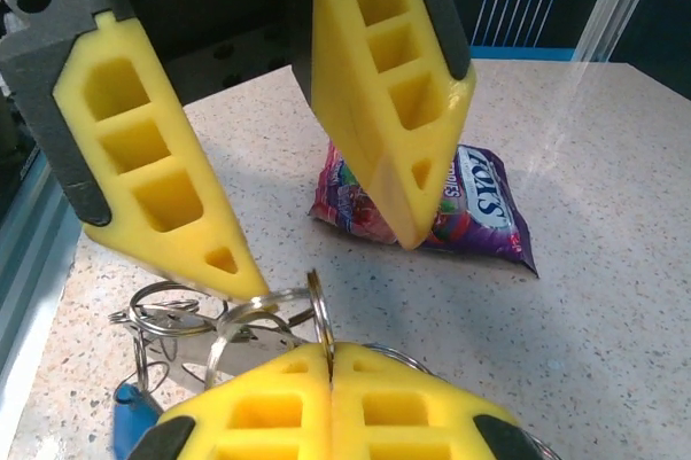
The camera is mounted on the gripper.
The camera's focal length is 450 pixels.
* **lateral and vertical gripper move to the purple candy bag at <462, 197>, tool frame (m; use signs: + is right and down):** (+0.10, +0.07)
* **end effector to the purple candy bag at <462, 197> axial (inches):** 9
